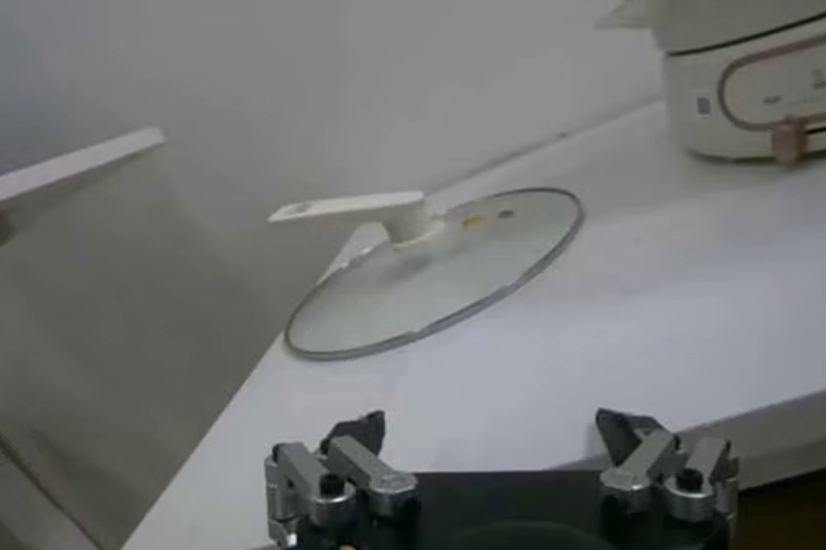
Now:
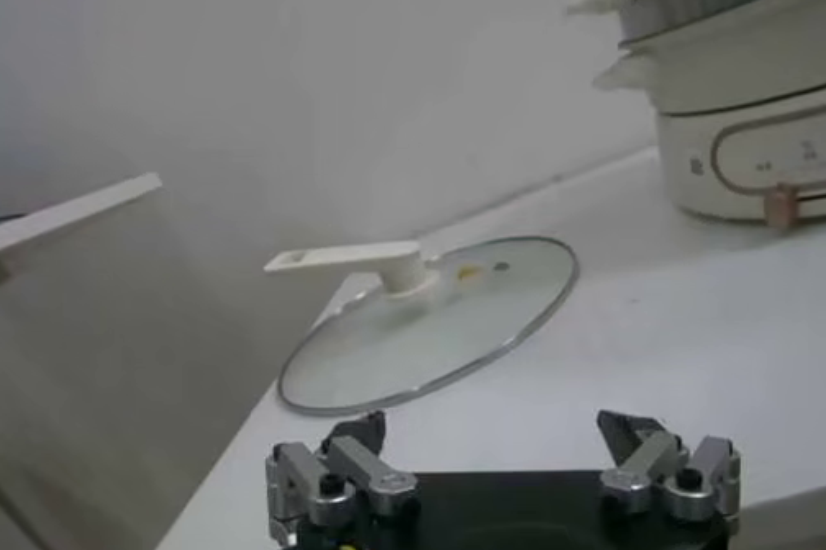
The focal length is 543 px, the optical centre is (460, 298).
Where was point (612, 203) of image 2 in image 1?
[617, 154]
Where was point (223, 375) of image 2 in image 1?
[230, 339]
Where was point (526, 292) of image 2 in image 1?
[531, 237]
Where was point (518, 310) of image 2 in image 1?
[523, 253]
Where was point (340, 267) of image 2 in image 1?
[344, 218]
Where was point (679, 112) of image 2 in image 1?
[685, 49]
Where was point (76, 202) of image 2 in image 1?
[78, 154]
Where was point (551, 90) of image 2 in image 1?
[555, 43]
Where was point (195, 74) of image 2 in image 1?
[194, 31]
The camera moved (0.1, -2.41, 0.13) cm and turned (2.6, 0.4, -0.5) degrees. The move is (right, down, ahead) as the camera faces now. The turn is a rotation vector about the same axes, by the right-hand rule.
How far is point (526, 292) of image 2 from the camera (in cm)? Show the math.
Same point in image 1: (531, 237)
Lens distortion: small
With the camera's turn undone = (531, 237) rotated by (-2.6, -0.4, 0.5) degrees = (527, 262)
Parallax in y = 262 - 292 = -30 px
Pixels from centre = 262 - 298 = -36 px
Depth = (focal length * move down - pixels from centre * move ahead) / parallax = (543 * (-2.41) - (-36) * 0.13) / (-30) = (-1308.63 - (-4.68)) / (-30) = -1303.95 / (-30) = 43.5 cm
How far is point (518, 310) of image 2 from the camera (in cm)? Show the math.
Same point in image 1: (523, 253)
Lens distortion: small
With the camera's turn undone = (523, 253) rotated by (-2.6, -0.4, 0.5) degrees = (519, 278)
Parallax in y = 278 - 310 = -32 px
Pixels from centre = 278 - 298 = -20 px
Depth = (focal length * move down - pixels from centre * move ahead) / parallax = (543 * (-2.41) - (-20) * 0.13) / (-32) = (-1308.63 - (-2.6)) / (-32) = -1306.03 / (-32) = 40.8 cm
